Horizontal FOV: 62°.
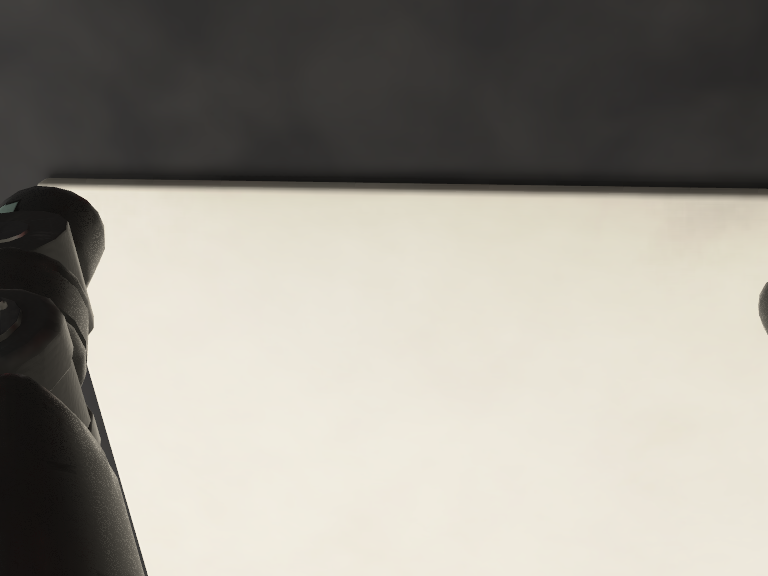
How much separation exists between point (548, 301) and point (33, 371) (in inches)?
6.37

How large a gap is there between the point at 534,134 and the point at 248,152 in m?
0.09

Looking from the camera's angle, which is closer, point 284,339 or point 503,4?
point 503,4

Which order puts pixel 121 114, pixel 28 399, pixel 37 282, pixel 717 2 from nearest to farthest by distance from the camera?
1. pixel 28 399
2. pixel 37 282
3. pixel 717 2
4. pixel 121 114

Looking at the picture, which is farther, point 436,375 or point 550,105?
point 436,375

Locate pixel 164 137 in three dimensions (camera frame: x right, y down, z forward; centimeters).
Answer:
(-6.9, -4.7, 20.0)

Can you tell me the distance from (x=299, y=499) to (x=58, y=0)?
19.8 centimetres

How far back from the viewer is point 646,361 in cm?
22.3

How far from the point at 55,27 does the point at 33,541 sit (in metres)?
0.17

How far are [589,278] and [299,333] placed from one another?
3.94 inches

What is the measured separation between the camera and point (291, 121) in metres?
0.20

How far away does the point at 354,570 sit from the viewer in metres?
0.29

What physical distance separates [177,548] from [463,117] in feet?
0.74

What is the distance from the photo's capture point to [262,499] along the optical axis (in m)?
0.27

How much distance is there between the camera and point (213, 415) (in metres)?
0.25

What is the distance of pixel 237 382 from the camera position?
0.778 ft

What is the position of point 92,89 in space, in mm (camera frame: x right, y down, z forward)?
(-89, -60, 194)

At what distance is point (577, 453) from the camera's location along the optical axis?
0.806 feet

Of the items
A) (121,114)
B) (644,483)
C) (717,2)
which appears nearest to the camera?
(717,2)

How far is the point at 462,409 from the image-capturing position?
238 millimetres

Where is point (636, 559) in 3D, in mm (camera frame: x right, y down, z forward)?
(108, 116, 274)

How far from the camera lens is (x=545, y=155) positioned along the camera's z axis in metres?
0.20

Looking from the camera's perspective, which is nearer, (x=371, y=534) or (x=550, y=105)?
(x=550, y=105)
